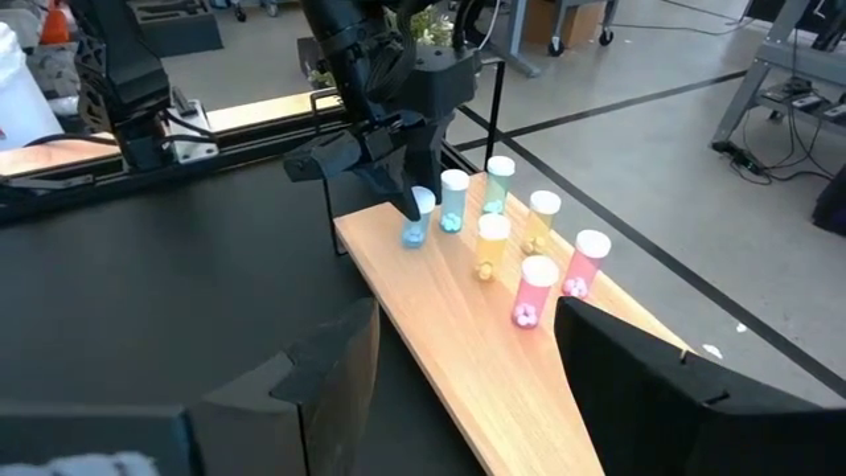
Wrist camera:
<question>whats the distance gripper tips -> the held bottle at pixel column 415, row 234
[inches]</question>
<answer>I'd put it at 11.8 inches.</answer>
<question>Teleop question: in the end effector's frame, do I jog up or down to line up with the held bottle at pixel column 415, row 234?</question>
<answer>It's down in the gripper's frame.</answer>
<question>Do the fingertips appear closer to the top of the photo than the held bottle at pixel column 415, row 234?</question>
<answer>No.</answer>
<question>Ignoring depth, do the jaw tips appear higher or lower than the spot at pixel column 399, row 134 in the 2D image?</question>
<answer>In the 2D image, the jaw tips appear lower than the spot at pixel column 399, row 134.</answer>
